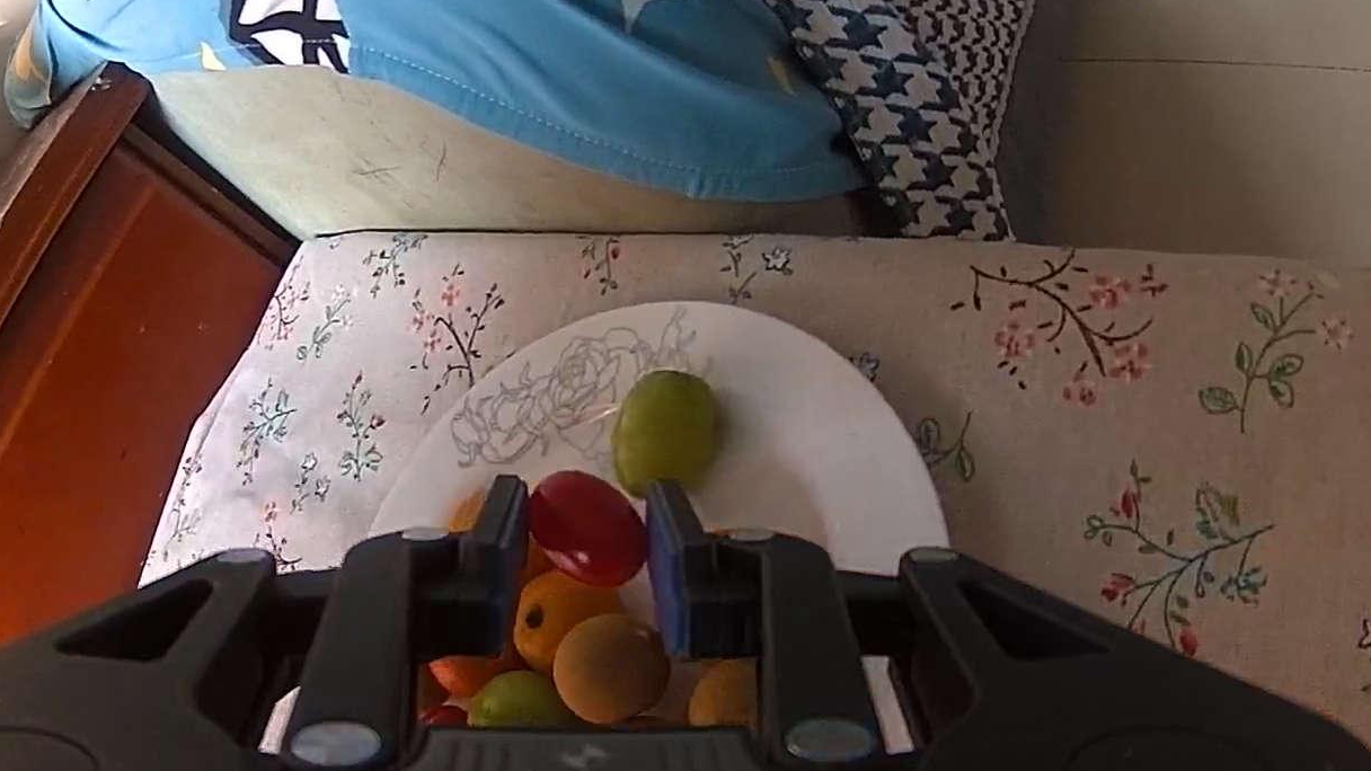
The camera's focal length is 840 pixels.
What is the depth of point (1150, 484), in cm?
15.4
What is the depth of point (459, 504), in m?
0.273
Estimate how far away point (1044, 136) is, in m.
0.581
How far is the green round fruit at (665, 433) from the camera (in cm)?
22.6
